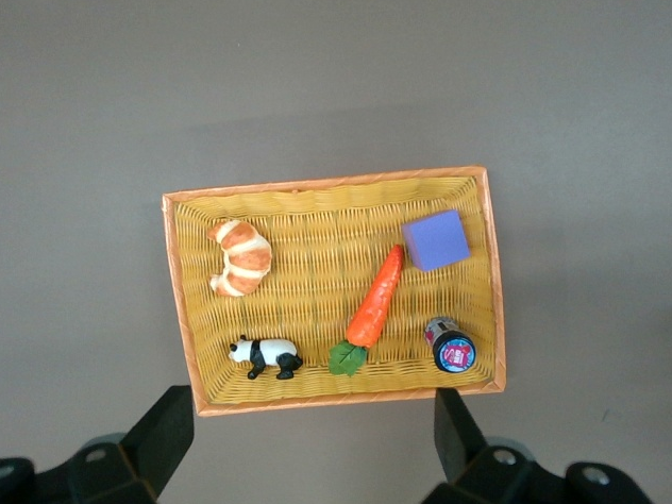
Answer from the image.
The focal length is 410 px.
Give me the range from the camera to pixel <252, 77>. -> It's roughly 55 centimetres from the lens.
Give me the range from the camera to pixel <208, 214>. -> It's roughly 54 centimetres from the lens.
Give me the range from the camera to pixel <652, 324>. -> It's roughly 57 centimetres from the lens.
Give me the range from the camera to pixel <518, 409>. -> It's roughly 58 centimetres from the lens.
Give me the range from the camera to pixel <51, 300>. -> It's roughly 57 centimetres from the lens.
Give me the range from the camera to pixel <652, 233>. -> It's roughly 56 centimetres from the lens.
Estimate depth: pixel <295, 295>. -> Pixel <295, 295> sits about 57 centimetres away.
